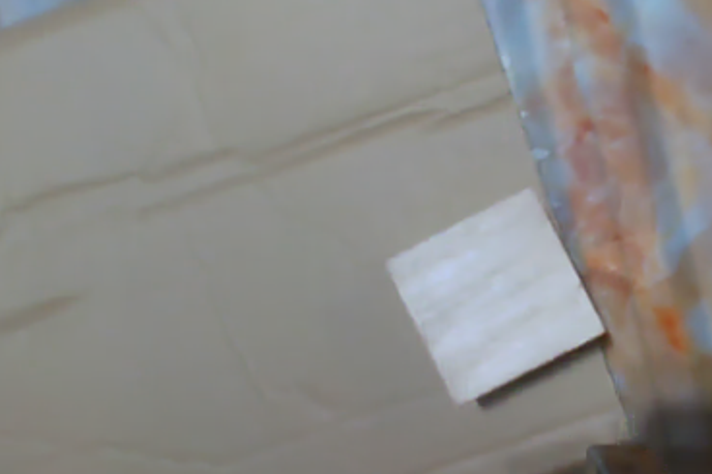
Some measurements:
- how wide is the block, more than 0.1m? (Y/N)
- N.
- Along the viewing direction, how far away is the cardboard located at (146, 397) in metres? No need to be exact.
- About 0.38m.
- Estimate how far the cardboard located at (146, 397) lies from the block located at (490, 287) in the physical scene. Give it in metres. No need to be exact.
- About 0.17m.
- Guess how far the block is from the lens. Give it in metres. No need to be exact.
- About 0.31m.
